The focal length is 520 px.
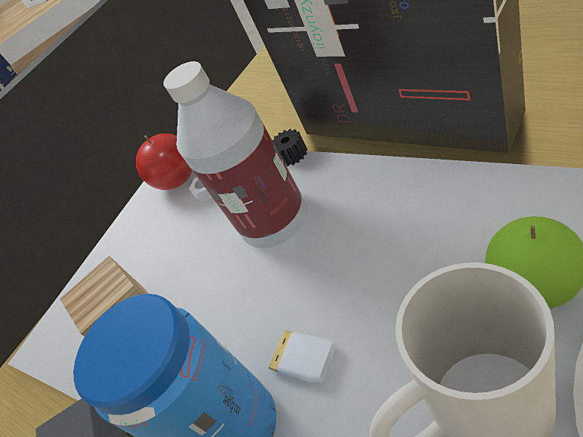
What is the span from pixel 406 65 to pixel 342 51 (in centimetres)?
5.6

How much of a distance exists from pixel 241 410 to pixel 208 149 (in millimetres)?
182

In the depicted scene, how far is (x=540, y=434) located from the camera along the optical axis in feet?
0.877

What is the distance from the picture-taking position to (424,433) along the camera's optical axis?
28.8 centimetres

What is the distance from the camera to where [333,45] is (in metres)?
0.429

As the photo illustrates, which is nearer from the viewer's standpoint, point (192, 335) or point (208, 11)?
point (192, 335)

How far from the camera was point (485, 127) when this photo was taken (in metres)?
0.419

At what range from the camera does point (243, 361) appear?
39.7 cm

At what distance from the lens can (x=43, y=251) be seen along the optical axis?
710 mm

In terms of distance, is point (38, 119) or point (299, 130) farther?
point (38, 119)

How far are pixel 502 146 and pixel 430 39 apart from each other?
0.113 metres

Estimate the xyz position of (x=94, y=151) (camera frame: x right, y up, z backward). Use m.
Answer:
(-0.283, 0.096, -0.742)

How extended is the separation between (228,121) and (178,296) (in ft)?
0.577

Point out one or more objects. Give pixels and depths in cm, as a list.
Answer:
- bottle (235, 159): 38.6 cm
- gear (290, 146): 50.7 cm
- jar (169, 377): 25.9 cm
- plug (302, 356): 37.0 cm

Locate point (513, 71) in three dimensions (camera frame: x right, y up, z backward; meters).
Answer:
(0.173, 0.114, -0.400)

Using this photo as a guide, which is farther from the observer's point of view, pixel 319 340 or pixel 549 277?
pixel 319 340

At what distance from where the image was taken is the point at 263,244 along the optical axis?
1.509 ft

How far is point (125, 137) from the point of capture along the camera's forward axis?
778mm
